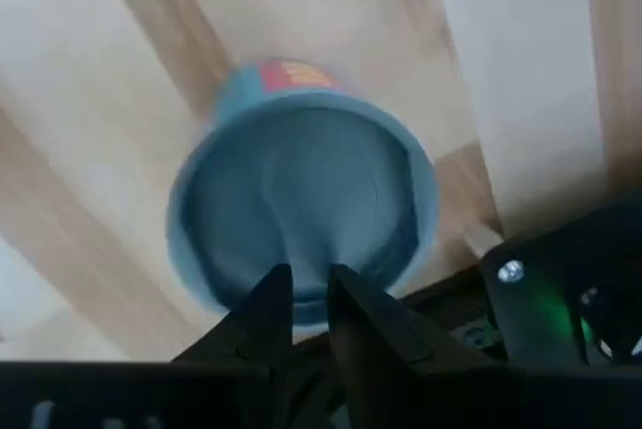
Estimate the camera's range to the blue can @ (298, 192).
10.5 cm
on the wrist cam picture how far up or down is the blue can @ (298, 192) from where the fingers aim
2.4 cm up
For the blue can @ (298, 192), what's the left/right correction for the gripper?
0.4 cm to the left
